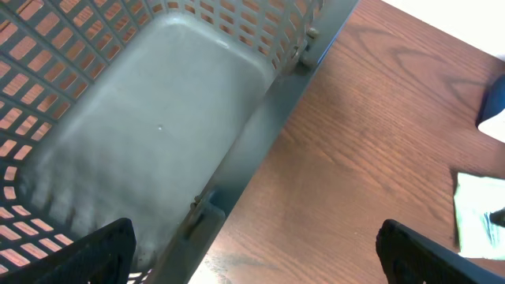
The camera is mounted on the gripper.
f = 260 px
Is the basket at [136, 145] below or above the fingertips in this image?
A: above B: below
A

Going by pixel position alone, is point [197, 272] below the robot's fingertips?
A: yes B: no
A

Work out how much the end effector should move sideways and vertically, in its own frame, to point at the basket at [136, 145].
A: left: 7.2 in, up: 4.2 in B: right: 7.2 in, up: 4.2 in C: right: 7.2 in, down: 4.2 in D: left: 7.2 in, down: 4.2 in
D

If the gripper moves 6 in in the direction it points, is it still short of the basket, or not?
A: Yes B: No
A

